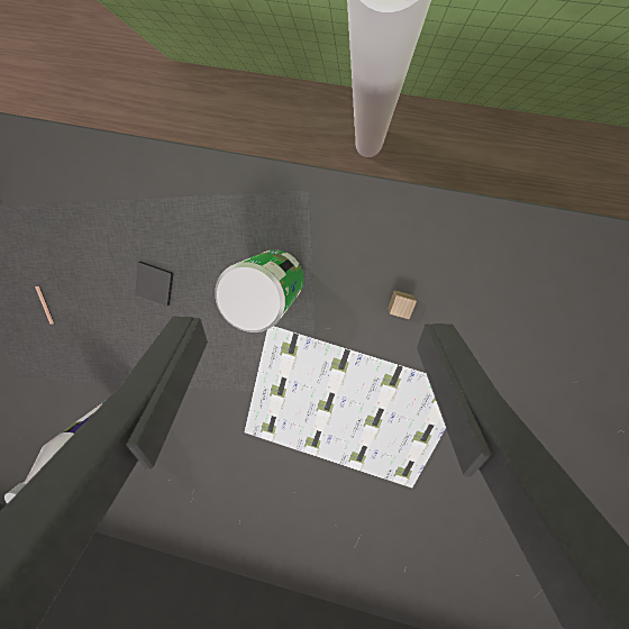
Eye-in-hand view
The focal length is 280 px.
Prompt: In this image, is the tile seen at (154, 283) over 0.3 m away from the camera?
(A) Yes (B) No
Response: A

Prompt: How far into the scene is the spot at pixel (9, 234), counting from the camera?
(A) 0.625 m (B) 0.291 m (C) 0.426 m (D) 0.198 m
Response: C

Prompt: is the block seen at (401, 304) more distant from the lens than the can seen at (258, 290)
(A) No (B) Yes
Response: B

Prompt: please estimate depth for the spot at pixel (309, 120)
(A) 1.407 m (B) 0.946 m (C) 2.091 m
Response: B

Prompt: How far off is the spot at pixel (175, 236) from whoever took this picture?
(A) 0.084 m (B) 0.180 m (C) 0.039 m (D) 0.388 m
Response: D

Prompt: Work out how far the spot at pixel (547, 2) is from the camera's viewpoint.
(A) 0.246 m (B) 0.459 m
Response: B

